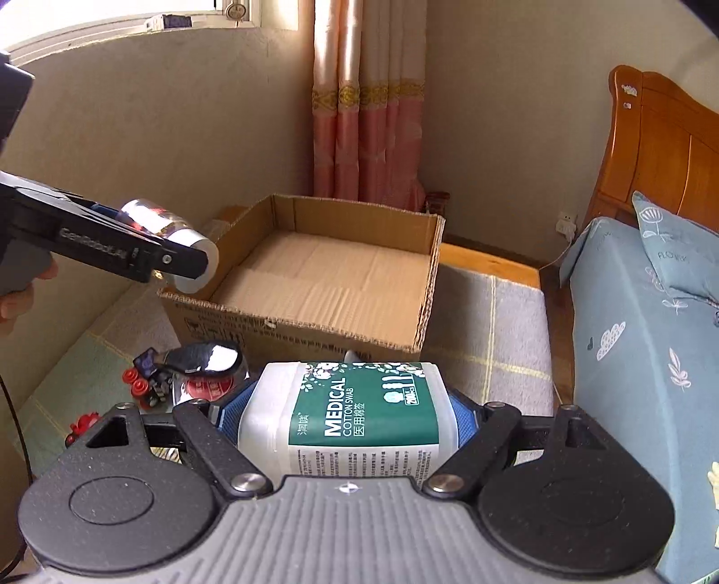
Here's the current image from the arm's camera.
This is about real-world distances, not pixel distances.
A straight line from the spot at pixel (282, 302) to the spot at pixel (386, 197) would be 28.4 inches long.
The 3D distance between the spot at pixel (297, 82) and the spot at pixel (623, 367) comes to 39.8 inches.
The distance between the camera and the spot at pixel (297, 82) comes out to 25.9 inches.
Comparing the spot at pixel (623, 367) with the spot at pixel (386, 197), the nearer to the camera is the spot at pixel (623, 367).
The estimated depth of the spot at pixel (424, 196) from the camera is 51.6 inches.
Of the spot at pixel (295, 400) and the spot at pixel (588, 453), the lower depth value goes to the spot at pixel (588, 453).
